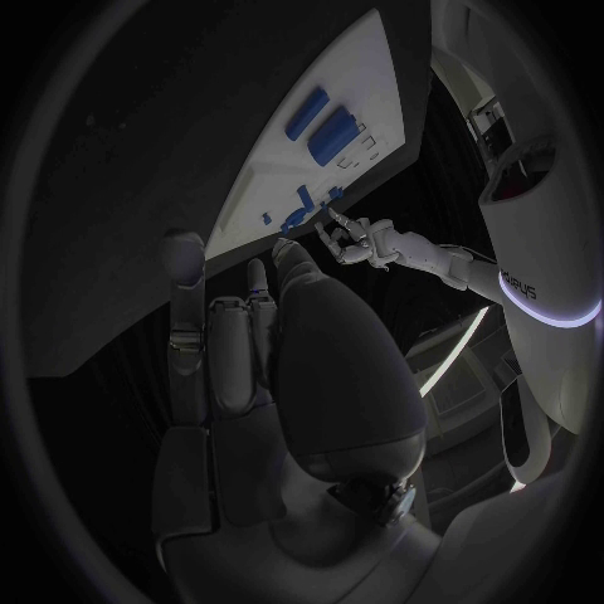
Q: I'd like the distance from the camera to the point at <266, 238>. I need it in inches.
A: 18.5
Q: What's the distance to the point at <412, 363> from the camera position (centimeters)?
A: 251.3
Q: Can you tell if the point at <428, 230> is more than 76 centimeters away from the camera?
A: yes
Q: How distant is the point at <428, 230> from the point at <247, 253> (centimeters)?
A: 131.6
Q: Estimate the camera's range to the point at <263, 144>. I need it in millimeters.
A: 139
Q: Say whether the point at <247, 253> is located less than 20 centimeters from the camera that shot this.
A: no
